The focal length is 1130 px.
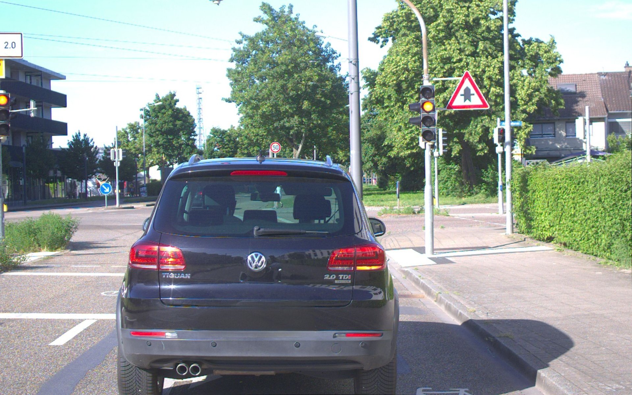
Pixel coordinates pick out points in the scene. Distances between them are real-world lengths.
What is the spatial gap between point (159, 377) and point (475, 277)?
9.80 metres

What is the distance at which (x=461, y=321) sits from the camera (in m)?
12.6

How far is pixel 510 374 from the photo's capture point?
9035 mm

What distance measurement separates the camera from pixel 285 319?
6.85m

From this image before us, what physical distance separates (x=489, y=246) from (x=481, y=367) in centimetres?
1475

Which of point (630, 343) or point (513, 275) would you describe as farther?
point (513, 275)

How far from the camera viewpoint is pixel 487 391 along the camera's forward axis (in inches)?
323

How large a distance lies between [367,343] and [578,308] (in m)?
6.01

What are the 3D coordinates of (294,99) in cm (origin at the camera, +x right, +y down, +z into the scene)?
(-119, -575, 6942)

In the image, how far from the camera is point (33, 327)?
1172 cm

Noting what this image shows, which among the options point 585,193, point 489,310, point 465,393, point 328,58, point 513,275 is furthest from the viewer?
point 328,58

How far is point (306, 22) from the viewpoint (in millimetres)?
68517

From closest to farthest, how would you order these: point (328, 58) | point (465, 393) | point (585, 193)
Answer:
point (465, 393)
point (585, 193)
point (328, 58)

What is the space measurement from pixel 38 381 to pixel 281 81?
198 ft

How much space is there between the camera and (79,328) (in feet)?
38.0

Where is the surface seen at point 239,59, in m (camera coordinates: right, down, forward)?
(-4.72, -8.37, 71.10)

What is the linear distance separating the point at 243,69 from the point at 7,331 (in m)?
63.1

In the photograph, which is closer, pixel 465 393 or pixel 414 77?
pixel 465 393

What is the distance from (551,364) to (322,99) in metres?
60.5

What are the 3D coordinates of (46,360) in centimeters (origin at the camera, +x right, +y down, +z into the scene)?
(-223, 139, 943)

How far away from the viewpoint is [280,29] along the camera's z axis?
7060 cm

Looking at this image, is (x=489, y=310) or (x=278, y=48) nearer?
(x=489, y=310)

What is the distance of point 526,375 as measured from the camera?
29.8 ft
